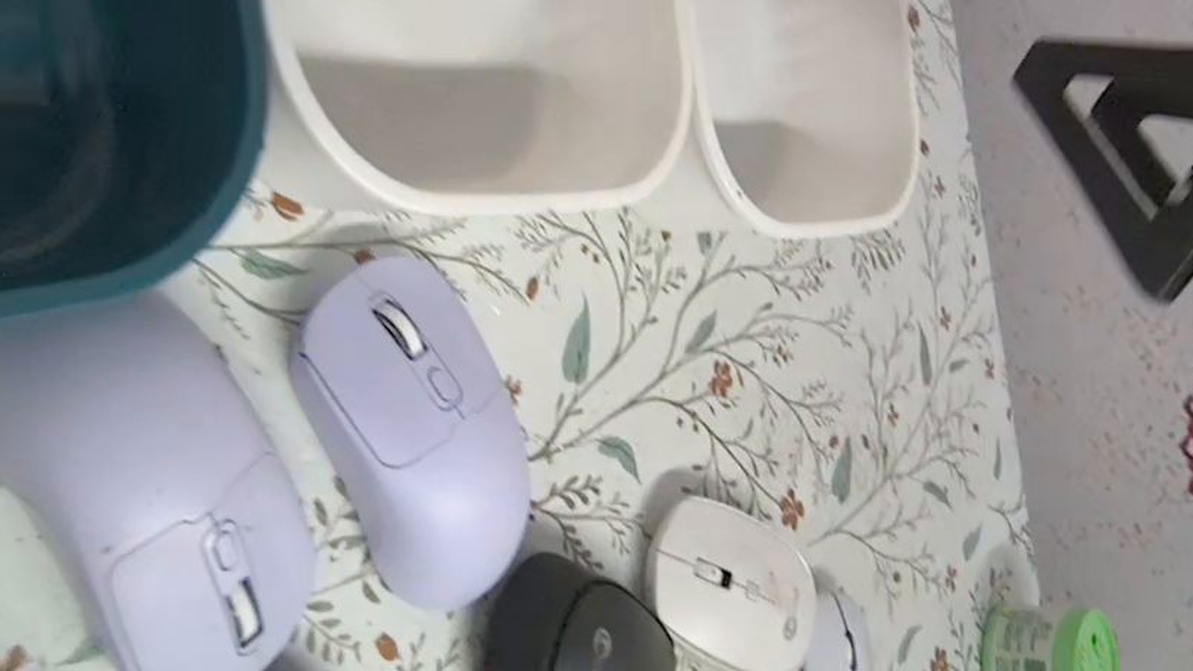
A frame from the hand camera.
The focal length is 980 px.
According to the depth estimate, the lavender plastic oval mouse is 294 mm from the camera.
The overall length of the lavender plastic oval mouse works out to 106 mm.
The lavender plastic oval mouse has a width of 58 mm.
